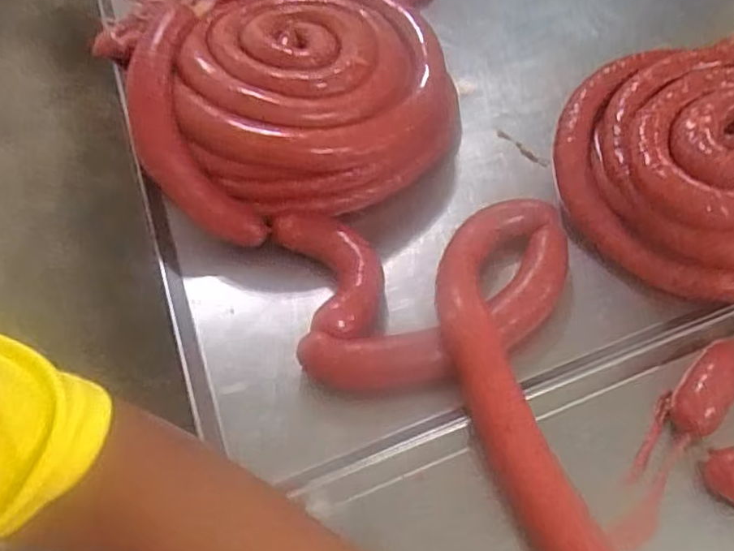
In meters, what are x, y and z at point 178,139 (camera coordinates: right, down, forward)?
(-0.178, -0.128, 0.601)

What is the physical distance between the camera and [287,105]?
59.5 cm

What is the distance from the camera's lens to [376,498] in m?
0.476

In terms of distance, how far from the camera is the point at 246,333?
59.3cm

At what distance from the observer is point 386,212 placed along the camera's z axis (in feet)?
2.198

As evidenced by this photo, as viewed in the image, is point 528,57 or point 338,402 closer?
point 338,402

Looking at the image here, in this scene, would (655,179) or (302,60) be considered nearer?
(655,179)

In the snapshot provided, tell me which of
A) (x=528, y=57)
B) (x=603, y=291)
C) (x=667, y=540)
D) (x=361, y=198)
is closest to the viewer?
(x=667, y=540)

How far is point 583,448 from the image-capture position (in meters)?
0.498

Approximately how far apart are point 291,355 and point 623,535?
0.291 metres

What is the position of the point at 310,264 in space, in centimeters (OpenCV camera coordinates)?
(-5.4, -1.1, 61.0)

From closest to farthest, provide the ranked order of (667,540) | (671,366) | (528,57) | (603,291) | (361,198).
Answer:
1. (667,540)
2. (671,366)
3. (603,291)
4. (361,198)
5. (528,57)

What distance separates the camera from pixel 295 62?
61.0 cm

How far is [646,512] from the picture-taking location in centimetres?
47.1

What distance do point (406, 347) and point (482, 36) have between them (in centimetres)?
49.7

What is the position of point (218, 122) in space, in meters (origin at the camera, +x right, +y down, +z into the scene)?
(-0.138, -0.143, 0.590)

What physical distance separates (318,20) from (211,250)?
27.5 centimetres

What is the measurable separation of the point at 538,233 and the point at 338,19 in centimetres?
32.1

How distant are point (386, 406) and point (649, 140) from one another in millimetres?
337

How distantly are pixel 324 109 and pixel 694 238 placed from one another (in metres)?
0.352

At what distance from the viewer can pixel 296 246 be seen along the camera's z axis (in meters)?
0.619

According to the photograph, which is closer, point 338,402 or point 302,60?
point 338,402

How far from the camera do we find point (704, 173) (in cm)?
53.4
